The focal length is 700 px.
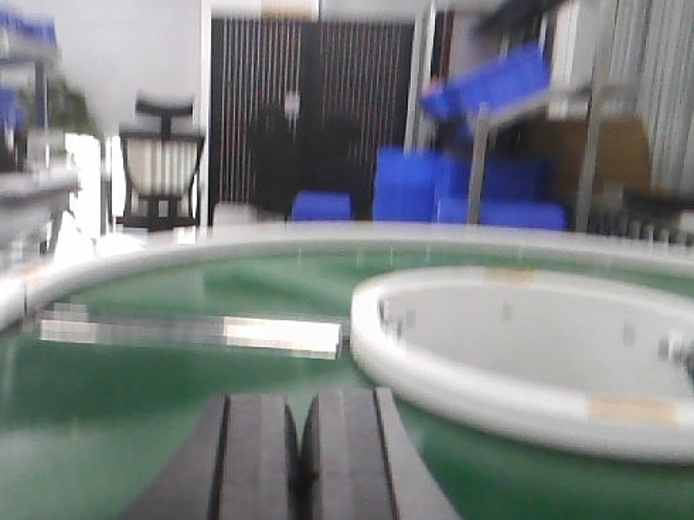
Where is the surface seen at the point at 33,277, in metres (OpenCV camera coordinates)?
(-0.459, 0.025, 1.004)

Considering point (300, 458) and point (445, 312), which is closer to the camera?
point (300, 458)

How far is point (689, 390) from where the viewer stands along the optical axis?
41.40 inches

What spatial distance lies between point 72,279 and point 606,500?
2.780ft

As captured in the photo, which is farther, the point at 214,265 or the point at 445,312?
the point at 214,265

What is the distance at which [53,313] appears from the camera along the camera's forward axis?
0.989 m

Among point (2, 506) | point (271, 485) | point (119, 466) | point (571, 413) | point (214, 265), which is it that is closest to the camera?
point (271, 485)

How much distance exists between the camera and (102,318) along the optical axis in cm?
99.2

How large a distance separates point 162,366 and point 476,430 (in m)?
0.366

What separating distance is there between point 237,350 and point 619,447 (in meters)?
0.450

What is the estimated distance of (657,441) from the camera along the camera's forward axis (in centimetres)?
68.6

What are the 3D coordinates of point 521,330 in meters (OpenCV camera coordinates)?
(0.306, 0.125, 1.264)

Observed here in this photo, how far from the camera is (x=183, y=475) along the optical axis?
0.319 ft

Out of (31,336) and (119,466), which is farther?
(31,336)

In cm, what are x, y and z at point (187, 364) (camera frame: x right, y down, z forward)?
(-19.0, 12.5, 82.5)

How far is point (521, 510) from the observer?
566mm

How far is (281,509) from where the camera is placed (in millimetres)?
90

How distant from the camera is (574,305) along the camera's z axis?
1.240m

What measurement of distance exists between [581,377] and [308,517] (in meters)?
1.210

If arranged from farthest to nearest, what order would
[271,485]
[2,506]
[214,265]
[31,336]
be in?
[214,265] > [31,336] > [2,506] > [271,485]

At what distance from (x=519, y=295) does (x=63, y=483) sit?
89.8 centimetres

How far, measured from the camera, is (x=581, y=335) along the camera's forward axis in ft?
4.043

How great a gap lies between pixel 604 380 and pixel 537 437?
1.802ft
